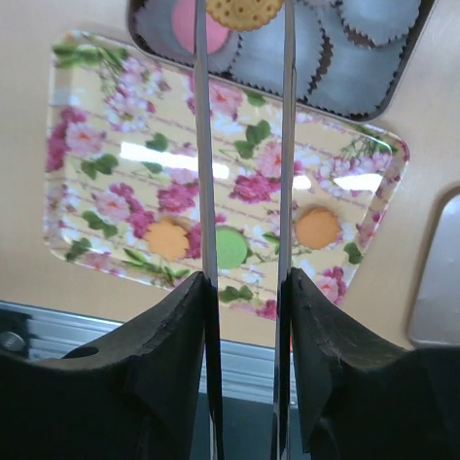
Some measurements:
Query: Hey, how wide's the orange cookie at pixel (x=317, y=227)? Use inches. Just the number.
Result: 1.5
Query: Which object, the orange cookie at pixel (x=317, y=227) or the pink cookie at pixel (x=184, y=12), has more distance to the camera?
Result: orange cookie
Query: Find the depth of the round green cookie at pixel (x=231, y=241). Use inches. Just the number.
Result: 14.1
